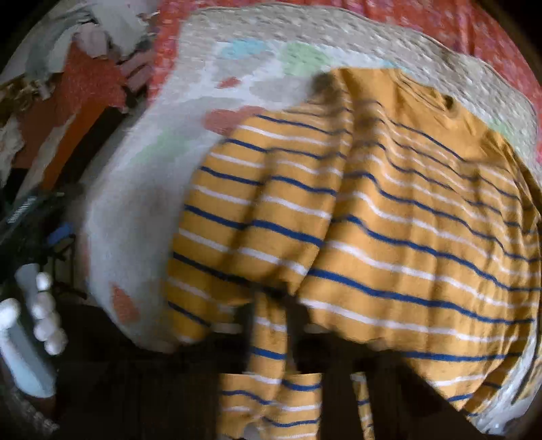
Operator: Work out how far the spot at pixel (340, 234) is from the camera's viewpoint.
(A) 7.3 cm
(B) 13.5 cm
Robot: (B)
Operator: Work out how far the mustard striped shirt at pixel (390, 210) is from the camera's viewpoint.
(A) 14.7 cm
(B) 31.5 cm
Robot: (A)
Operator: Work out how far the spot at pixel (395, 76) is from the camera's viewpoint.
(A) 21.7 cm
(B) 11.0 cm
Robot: (A)
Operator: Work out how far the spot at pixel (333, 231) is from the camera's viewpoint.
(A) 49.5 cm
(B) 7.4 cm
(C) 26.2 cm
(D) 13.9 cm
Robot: (D)
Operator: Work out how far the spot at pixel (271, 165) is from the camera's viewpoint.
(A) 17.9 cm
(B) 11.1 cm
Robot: (A)
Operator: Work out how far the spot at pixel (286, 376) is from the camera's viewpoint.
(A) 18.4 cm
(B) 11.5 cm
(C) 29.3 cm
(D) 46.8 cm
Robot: (B)
